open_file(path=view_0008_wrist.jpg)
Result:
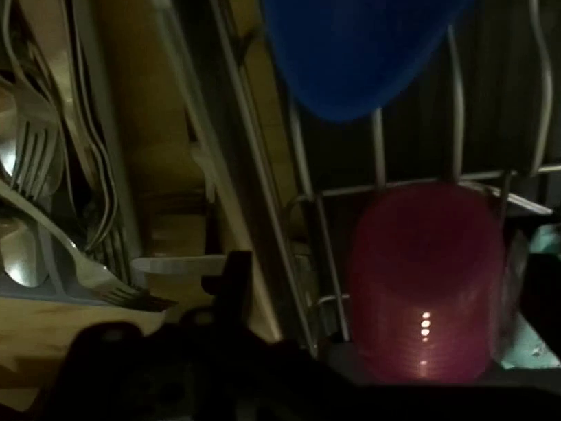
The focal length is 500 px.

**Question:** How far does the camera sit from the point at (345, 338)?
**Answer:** about 33.2 centimetres

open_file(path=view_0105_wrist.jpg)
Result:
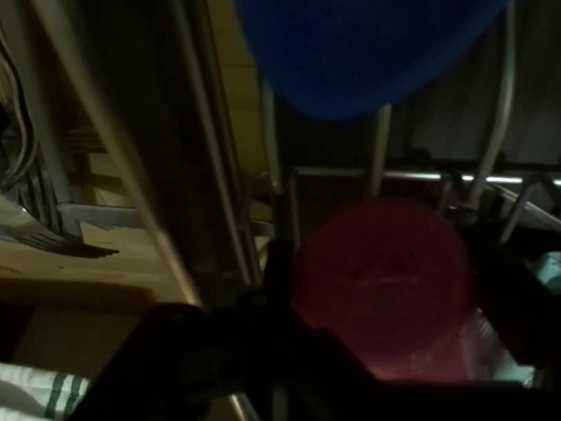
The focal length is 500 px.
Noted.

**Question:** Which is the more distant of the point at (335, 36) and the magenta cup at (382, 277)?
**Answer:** the magenta cup at (382, 277)

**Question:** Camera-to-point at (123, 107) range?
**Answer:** about 9.3 centimetres

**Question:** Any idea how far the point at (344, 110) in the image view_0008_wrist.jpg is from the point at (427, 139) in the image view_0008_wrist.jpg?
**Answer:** about 9.3 centimetres

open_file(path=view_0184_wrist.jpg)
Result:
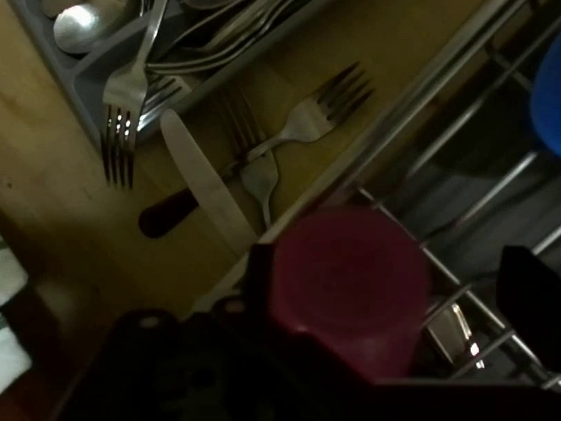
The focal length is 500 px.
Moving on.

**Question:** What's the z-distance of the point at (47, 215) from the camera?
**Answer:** about 39.1 centimetres

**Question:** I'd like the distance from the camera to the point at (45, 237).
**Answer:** about 39.5 centimetres

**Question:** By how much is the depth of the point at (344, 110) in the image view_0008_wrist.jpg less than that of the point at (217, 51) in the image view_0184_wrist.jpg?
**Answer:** 12.8 centimetres

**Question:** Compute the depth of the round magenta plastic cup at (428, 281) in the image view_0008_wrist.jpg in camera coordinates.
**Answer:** about 18.6 centimetres

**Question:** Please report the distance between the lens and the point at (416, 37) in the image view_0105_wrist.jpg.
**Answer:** about 11.3 centimetres

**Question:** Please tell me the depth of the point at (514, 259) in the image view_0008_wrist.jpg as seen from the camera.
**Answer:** about 23.2 centimetres

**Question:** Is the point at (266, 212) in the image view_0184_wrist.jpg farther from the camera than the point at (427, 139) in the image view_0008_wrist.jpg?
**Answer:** yes

